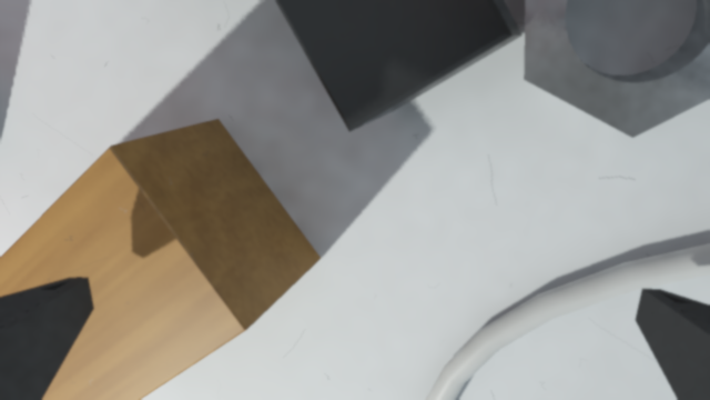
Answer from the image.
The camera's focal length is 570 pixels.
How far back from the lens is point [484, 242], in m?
Approximately 0.139 meters.
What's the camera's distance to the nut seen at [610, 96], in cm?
Approximately 10.3 centimeters.
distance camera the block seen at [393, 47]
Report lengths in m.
Approximately 0.100 meters.
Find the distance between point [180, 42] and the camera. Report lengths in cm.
Approximately 15.1 centimeters.
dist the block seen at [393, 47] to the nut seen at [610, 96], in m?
Approximately 0.040 meters.
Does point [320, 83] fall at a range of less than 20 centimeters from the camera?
Yes.
